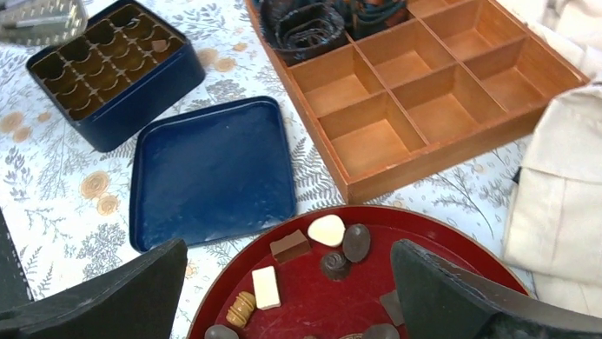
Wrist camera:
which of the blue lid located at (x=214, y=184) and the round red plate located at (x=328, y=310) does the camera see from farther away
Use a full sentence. Of the blue lid located at (x=214, y=184) and the round red plate located at (x=328, y=310), the one sitting further away is the blue lid.
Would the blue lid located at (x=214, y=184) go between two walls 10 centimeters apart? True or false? false
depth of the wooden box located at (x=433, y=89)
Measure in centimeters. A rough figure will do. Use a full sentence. The wooden box located at (x=433, y=89) lies at roughly 42 centimeters from the camera.
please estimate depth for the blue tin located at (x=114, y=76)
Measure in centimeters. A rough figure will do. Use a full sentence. The blue tin located at (x=114, y=76) appears at a camera distance of 49 centimeters.
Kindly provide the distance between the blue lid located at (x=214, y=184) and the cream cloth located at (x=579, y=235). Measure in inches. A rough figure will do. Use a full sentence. The distance of the blue lid located at (x=214, y=184) from the cream cloth located at (x=579, y=235) is about 14 inches.
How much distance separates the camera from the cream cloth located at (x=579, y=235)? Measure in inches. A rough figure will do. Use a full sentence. From the lens, the cream cloth located at (x=579, y=235) is about 12 inches away.
